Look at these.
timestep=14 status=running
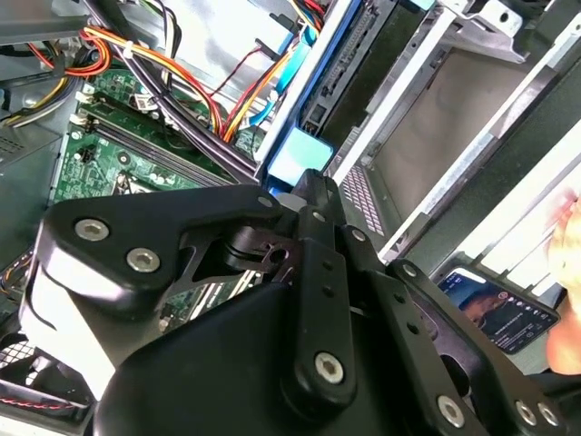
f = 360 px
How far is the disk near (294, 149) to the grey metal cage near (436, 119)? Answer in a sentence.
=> The estimated distance from the grey metal cage near (436, 119) to the disk near (294, 149) is 13.2 cm.
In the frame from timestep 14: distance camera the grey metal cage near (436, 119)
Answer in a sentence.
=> The camera's distance to the grey metal cage near (436, 119) comes out to 24.8 cm.
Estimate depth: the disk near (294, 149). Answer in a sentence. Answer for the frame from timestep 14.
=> The camera's distance to the disk near (294, 149) comes out to 16.9 cm.
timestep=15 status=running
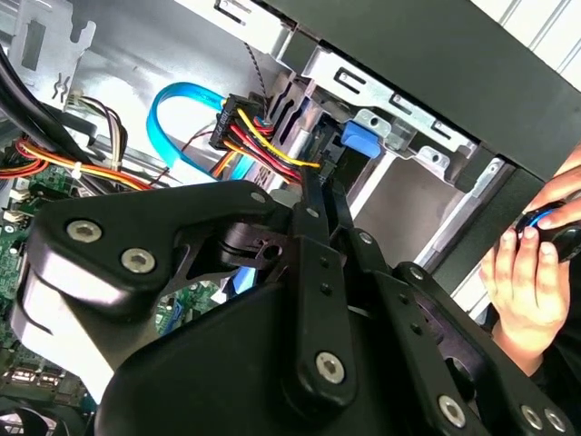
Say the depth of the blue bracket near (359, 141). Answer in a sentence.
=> From the viewpoint of this photo, the blue bracket near (359, 141) is 14.8 cm away.
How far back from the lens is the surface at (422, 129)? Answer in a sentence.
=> The surface at (422, 129) appears at a camera distance of 14.4 cm.
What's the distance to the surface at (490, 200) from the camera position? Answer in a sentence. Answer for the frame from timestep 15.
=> The camera's distance to the surface at (490, 200) comes out to 16.1 cm.
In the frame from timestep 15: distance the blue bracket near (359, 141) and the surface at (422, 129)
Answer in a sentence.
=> The surface at (422, 129) lies at a distance from the blue bracket near (359, 141) of about 2.5 cm.
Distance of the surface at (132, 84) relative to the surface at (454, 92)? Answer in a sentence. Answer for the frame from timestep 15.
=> The surface at (454, 92) and the surface at (132, 84) are 23.4 cm apart.
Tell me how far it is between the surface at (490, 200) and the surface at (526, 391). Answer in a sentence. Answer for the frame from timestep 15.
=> From the surface at (490, 200) to the surface at (526, 391) it is 9.7 cm.
